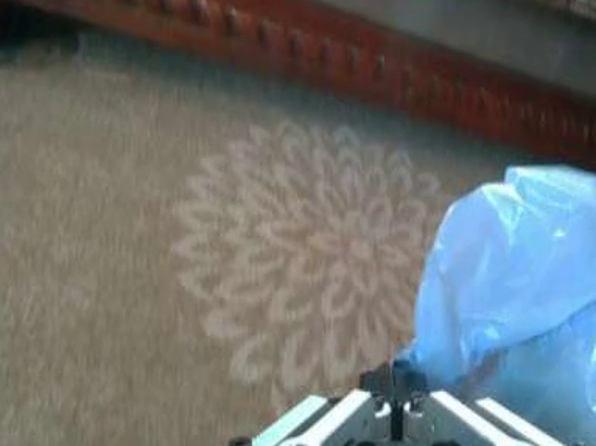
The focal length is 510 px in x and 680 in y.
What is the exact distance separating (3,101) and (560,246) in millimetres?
662

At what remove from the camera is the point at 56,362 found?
45.2cm

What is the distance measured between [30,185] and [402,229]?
43.8 cm

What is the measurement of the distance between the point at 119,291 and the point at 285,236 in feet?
0.630

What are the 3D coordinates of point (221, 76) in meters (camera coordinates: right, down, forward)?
(-0.117, -0.173, 0.820)

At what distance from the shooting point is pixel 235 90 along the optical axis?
80.1 cm

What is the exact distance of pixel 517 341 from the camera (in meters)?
0.167

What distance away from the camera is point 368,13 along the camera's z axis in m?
0.663

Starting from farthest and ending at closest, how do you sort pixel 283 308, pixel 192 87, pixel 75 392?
1. pixel 192 87
2. pixel 283 308
3. pixel 75 392

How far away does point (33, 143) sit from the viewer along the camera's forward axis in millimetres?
617

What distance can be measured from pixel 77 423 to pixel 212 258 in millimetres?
189

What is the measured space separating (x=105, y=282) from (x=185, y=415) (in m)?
0.139

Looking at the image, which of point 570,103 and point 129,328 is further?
point 570,103

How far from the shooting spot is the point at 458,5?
0.656m

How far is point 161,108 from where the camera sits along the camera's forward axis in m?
0.726

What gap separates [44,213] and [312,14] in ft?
1.152

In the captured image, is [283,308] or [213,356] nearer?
[213,356]

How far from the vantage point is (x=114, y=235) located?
55.9 cm

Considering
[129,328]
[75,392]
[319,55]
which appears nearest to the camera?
[75,392]

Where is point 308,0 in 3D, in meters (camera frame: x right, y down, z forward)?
(0.016, -0.214, 0.652)

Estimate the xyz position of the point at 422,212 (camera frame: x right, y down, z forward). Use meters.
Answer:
(0.182, -0.012, 0.720)

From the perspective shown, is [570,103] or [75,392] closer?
[75,392]

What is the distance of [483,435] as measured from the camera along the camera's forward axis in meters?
0.128
